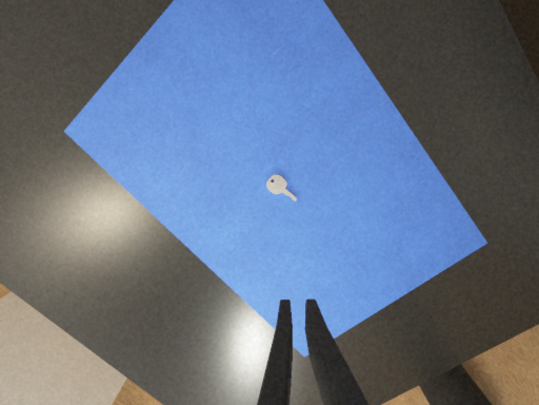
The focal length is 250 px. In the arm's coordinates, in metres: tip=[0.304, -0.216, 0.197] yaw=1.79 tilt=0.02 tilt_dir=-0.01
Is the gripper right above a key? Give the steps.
Key: at (279, 186)
Going straight down, the gripper lands at: (283, 197)
Error right in the image: about -0.006 m
Error up in the image: about 0.016 m
Image right, in the arm's axes = (cos(yaw), sin(yaw)) = (cos(1.79), sin(1.79)) = (-0.217, 0.976)
Image up, in the arm's axes = (-sin(yaw), cos(yaw)) = (-0.976, -0.217)
Move = error right * image right + error up * image up = -0.006 * (-0.217, 0.976) + 0.016 * (-0.976, -0.217) = (-0.014, -0.009) m
Target = tip + move = (0.304, -0.216) + (-0.014, -0.009) = (0.290, -0.225) m
Length of the move = sqrt((-0.014)^2 + (-0.009)^2) = 0.017 m
Lined up (within 0.02 m)? 0.017 < 0.02, so yes
